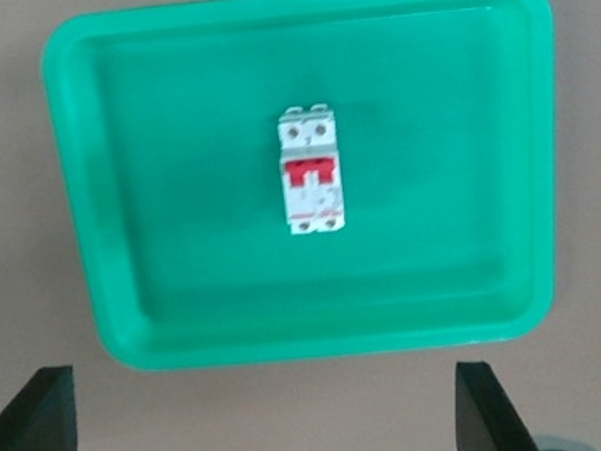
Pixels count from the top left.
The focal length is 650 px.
Operator: Work out how far the gripper fingertips are from the tray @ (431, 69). Round it.
Robot: It measures 32 cm.
